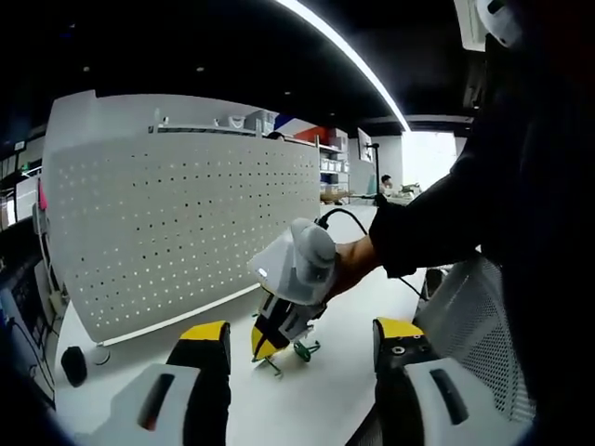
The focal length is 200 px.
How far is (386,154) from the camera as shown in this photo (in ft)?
16.941

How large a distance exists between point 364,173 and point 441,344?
545.3cm

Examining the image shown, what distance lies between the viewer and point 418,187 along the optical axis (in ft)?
11.430

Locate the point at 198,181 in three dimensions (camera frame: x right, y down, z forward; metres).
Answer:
(-0.195, -0.093, 0.337)

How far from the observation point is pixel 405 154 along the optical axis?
4860mm

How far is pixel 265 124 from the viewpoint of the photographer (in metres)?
2.711

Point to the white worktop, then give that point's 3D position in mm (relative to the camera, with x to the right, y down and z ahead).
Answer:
(315,390), at (22, 215, 198)

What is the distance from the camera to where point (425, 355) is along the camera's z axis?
2.48 inches

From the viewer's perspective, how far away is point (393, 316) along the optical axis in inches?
13.27

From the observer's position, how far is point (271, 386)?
0.206 metres

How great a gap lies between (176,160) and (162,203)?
8.2cm

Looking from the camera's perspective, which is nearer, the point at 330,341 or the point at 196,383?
the point at 196,383

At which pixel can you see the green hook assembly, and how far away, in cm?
(297, 351), 26.8 cm

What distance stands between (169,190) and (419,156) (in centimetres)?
608.3

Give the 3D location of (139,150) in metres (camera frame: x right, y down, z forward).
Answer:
(-0.275, -0.138, 0.235)

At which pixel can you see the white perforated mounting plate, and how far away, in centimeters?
(177,232), 31.8 centimeters

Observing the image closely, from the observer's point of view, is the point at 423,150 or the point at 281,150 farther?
the point at 423,150

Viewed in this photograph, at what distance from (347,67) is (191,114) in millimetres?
2488

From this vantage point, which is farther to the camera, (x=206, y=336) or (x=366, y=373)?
(x=366, y=373)

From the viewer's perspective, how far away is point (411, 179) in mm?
4874
